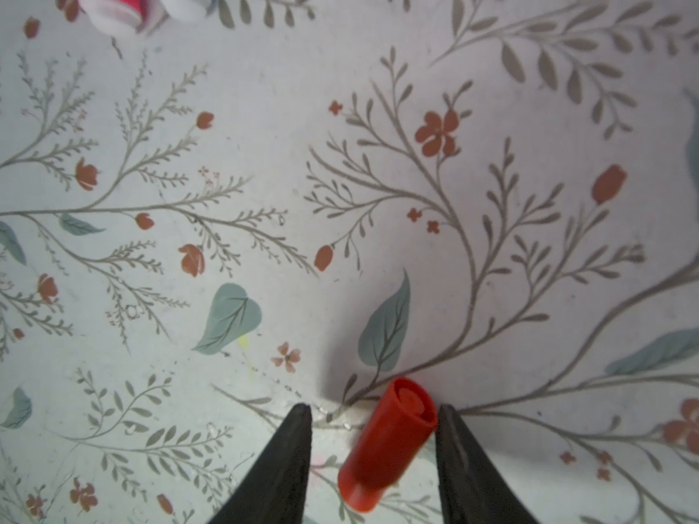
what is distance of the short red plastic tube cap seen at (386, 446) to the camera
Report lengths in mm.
Approx. 88 millimetres.
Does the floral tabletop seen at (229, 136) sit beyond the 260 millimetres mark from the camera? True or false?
False.
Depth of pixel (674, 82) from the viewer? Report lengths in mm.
Approx. 66 millimetres.
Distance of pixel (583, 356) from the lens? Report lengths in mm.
Approx. 81 millimetres.
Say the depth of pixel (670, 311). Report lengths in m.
Approx. 0.073 metres.
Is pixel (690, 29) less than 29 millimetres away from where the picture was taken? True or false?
False.
